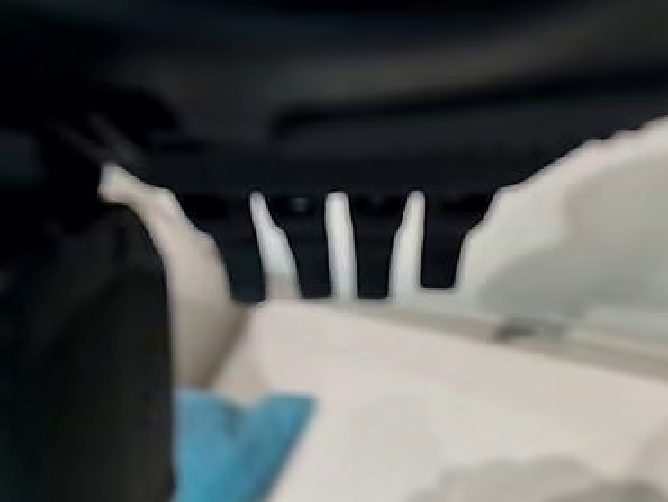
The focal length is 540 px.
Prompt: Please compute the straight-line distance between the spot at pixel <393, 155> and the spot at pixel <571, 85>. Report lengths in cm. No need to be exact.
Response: About 2 cm

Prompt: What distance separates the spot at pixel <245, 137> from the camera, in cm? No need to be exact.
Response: About 7 cm

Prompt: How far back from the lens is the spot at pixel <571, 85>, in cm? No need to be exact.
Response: About 6 cm

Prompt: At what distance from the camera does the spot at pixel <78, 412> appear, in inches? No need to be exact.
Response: About 3 in

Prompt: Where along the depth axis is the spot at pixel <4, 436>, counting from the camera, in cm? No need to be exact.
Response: About 7 cm

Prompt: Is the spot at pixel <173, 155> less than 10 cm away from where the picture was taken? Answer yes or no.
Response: Yes

